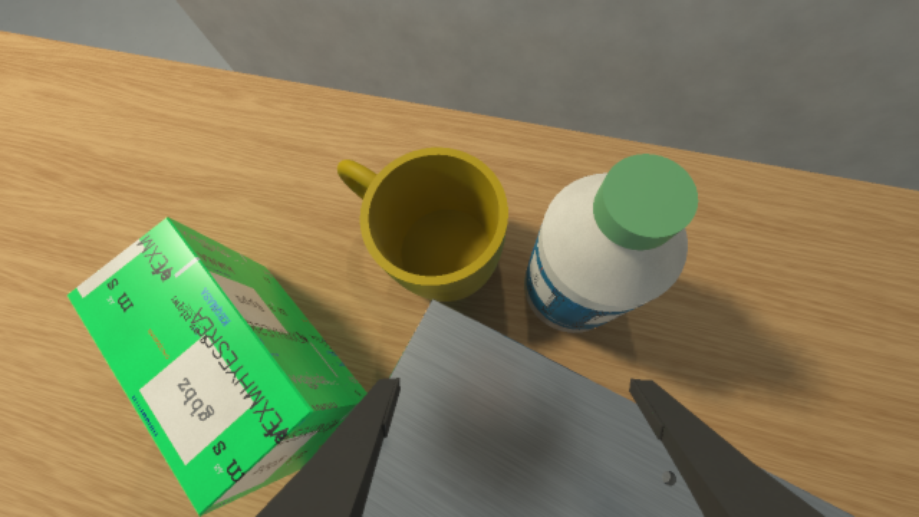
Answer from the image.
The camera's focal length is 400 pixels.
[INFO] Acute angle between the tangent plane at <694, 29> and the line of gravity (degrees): 0 degrees
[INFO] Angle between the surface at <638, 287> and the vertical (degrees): 33 degrees
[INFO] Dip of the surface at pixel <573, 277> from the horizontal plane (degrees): 58 degrees
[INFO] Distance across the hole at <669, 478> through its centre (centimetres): 0.6 cm
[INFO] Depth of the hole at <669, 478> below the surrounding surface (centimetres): 0.6 cm
